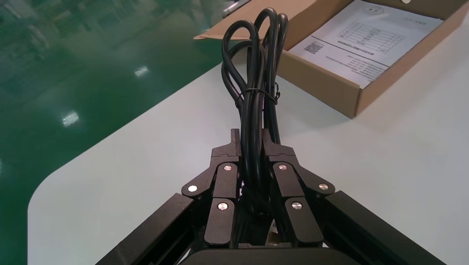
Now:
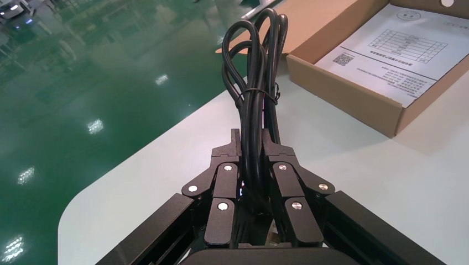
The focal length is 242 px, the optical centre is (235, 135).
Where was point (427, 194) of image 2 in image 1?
[380, 167]
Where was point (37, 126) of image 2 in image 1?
[5, 114]
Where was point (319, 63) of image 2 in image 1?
[292, 50]
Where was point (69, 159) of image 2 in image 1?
[41, 146]
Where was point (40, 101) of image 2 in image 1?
[8, 88]
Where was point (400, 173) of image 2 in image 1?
[359, 149]
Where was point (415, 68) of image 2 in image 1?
[376, 57]
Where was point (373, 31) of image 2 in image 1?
[341, 23]
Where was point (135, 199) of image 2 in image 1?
[110, 181]
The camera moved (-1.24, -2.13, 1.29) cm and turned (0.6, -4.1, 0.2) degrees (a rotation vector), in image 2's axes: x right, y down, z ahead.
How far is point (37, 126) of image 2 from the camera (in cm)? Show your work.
Match in image 1: (5, 114)
Lens distortion: small
With the camera's turn undone = (5, 114) rotated by (-0.6, 4.1, -0.2) degrees = (36, 118)
Disparity in y = 118 - 126 = -8 px, too small to triangulate
Estimated depth ~ 64.4 cm
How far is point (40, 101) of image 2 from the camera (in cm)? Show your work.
Match in image 1: (8, 88)
Lens distortion: small
With the camera's turn undone = (8, 88) rotated by (-0.6, 4.1, -0.2) degrees = (39, 94)
Disparity in y = 94 - 101 = -7 px, too small to triangulate
Estimated depth ~ 73.9 cm
